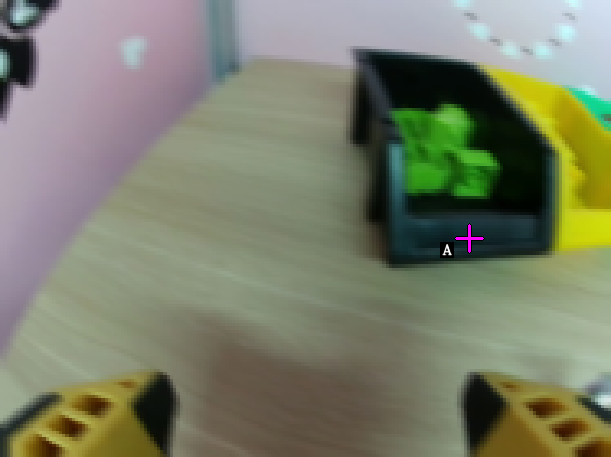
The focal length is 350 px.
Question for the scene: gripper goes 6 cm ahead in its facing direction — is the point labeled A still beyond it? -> Yes
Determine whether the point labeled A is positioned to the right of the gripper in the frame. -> Yes
